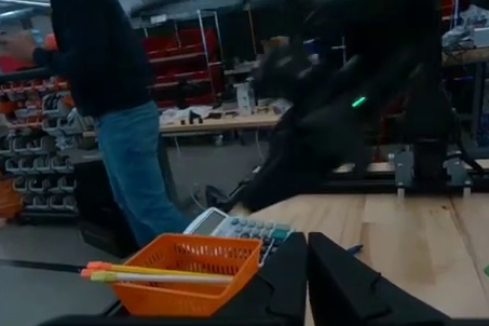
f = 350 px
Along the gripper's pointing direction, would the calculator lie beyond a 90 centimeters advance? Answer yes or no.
no
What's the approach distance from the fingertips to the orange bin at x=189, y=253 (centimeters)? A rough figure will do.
31 centimeters.
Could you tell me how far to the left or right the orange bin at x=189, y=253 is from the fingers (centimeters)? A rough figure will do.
13 centimeters to the left, roughly.
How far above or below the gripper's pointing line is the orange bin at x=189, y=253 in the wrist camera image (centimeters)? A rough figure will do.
18 centimeters down relative to the gripper axis.
